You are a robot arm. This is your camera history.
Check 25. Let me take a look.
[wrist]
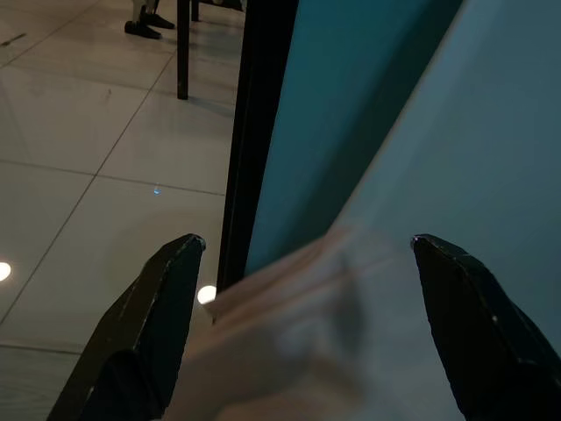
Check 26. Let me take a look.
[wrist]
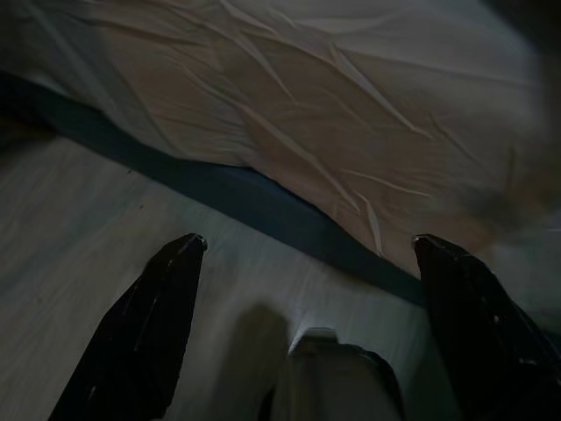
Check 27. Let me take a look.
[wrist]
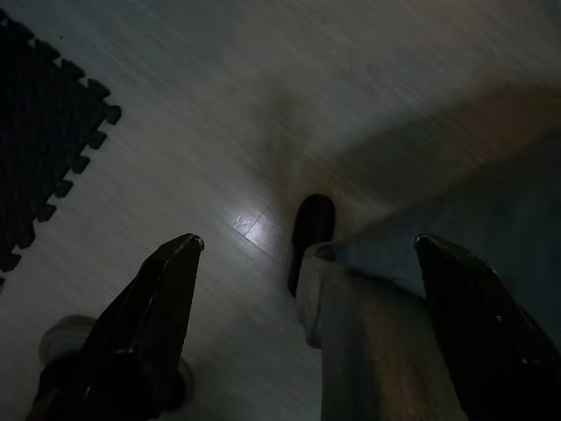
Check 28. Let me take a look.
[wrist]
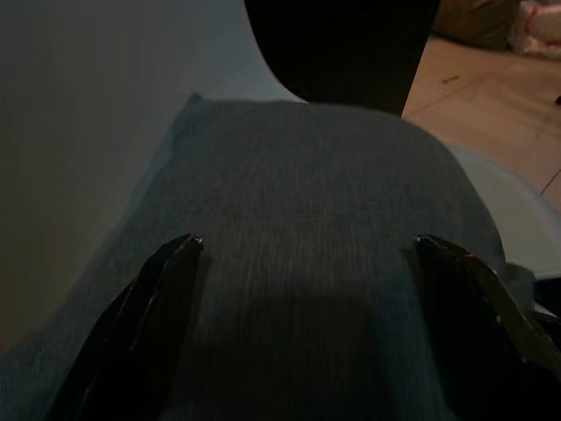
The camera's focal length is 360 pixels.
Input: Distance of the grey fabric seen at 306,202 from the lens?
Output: About 138 millimeters.
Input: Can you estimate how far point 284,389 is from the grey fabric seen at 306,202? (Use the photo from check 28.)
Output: About 69 millimeters.
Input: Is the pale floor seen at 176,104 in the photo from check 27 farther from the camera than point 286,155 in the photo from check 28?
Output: Yes.
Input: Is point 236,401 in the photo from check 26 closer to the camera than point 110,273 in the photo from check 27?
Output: Yes.
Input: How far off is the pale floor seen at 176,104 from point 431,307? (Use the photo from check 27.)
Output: About 578 millimeters.
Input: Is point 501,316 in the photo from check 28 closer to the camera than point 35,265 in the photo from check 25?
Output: Yes.
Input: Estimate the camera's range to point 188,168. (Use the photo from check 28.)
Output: About 176 millimeters.
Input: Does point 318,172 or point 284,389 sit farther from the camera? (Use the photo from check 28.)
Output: Point 318,172.
